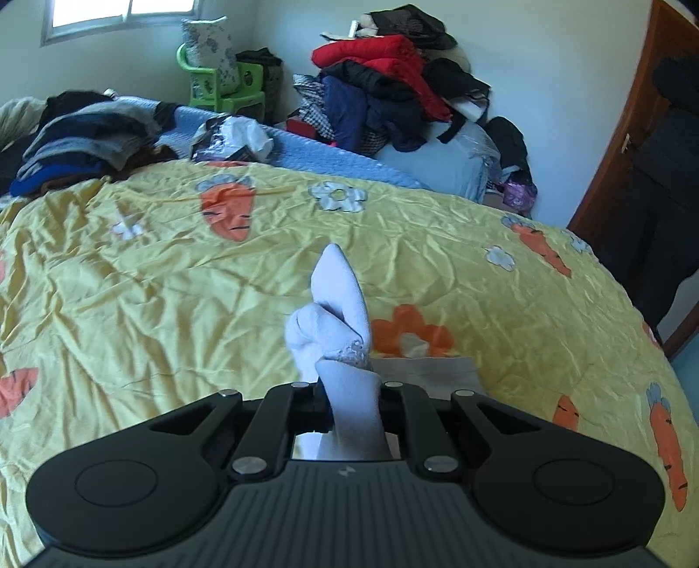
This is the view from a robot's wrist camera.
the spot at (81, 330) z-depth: 24.1 cm
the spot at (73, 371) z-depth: 21.3 cm
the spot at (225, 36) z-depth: 145.5 cm
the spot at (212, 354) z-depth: 27.2 cm
